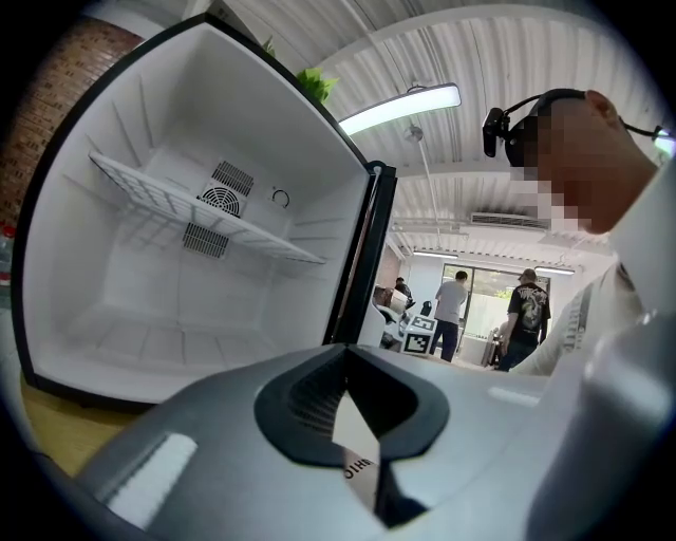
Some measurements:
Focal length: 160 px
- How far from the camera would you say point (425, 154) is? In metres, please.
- approx. 1.876 m
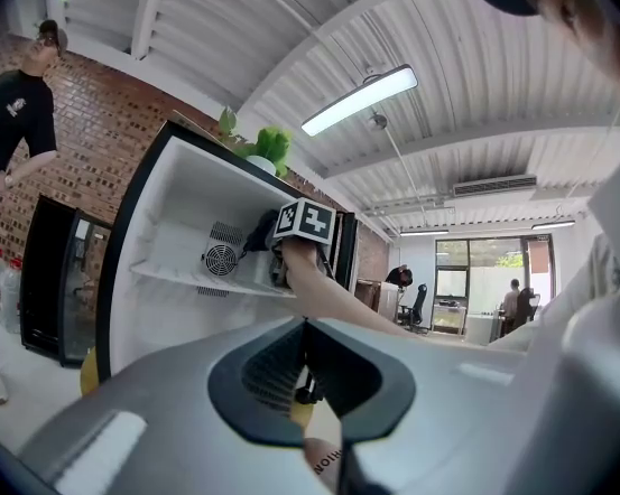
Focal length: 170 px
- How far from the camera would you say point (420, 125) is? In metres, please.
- approx. 1.690 m
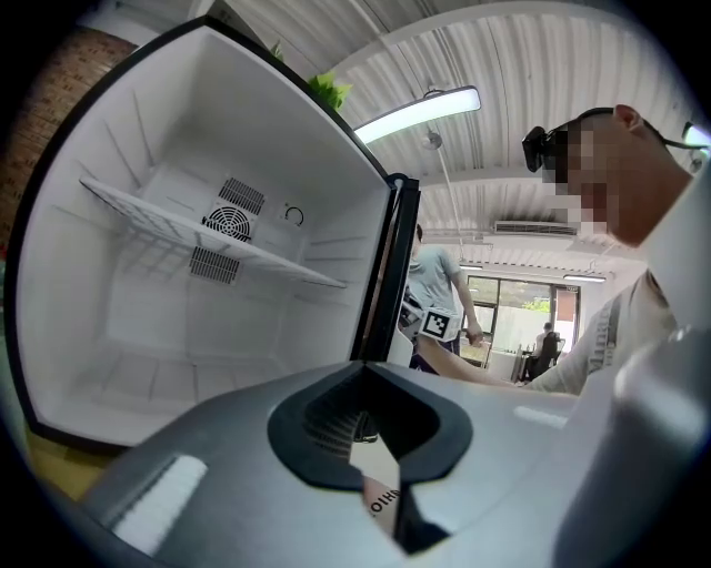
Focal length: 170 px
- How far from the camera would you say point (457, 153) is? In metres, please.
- approx. 1.675 m
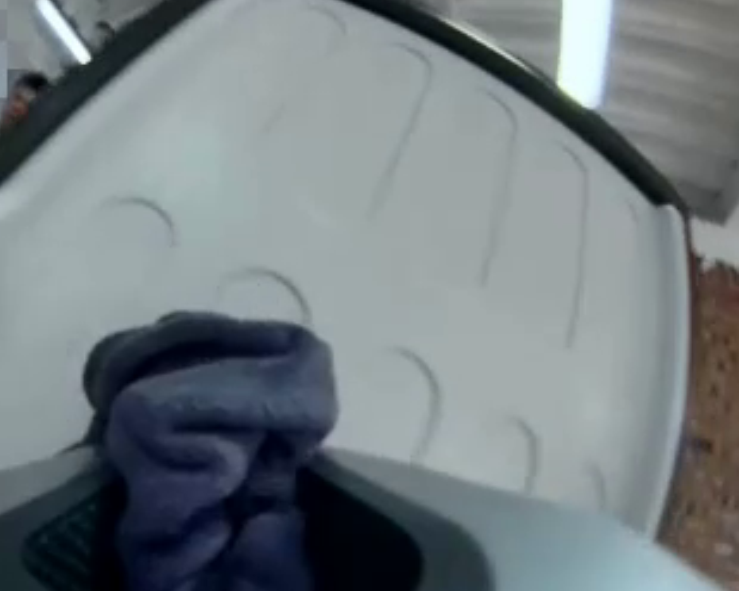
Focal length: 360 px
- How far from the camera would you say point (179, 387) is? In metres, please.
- approx. 0.074 m
